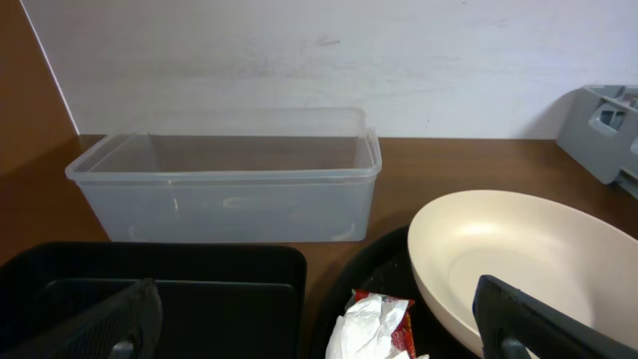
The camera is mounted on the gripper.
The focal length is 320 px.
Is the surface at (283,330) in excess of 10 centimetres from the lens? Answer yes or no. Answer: Yes.
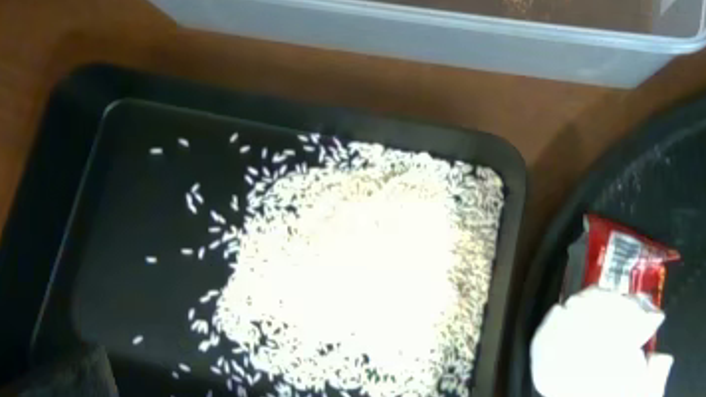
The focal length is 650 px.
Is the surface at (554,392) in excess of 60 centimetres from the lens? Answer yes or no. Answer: No.
